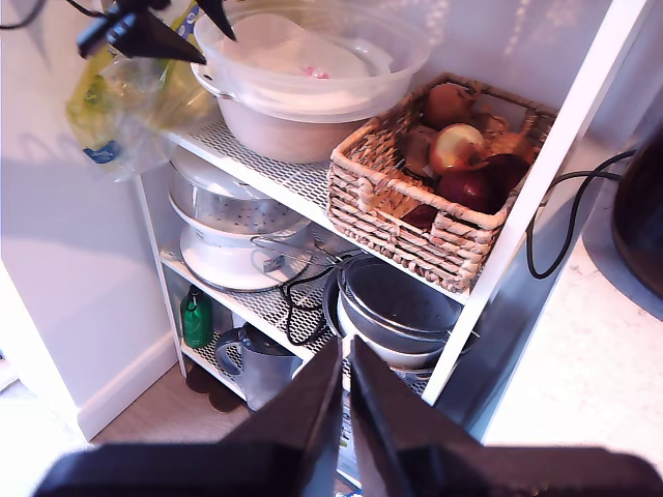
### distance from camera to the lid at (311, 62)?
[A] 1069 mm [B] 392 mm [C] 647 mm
[C] 647 mm

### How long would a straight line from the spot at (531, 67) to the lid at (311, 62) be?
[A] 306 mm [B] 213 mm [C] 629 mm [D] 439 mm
[A] 306 mm

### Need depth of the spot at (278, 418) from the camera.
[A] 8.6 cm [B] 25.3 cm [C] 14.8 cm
[A] 8.6 cm

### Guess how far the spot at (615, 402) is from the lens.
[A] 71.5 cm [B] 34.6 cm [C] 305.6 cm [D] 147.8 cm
[B] 34.6 cm

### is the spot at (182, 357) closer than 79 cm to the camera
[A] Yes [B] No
[B] No

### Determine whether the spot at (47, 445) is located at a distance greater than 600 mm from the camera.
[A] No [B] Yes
[B] Yes

